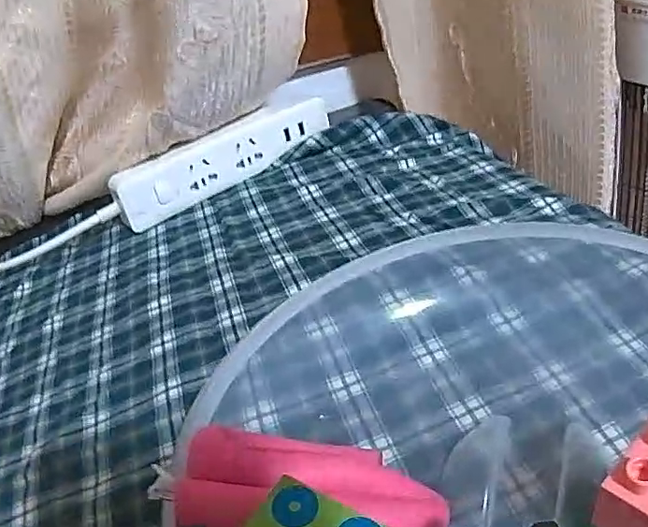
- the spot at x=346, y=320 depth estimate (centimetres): 24.5
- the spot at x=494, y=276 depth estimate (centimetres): 25.5
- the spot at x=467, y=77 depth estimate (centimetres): 54.6
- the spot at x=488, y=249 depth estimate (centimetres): 24.9
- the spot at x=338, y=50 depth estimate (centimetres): 55.4
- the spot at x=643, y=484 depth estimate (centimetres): 11.6
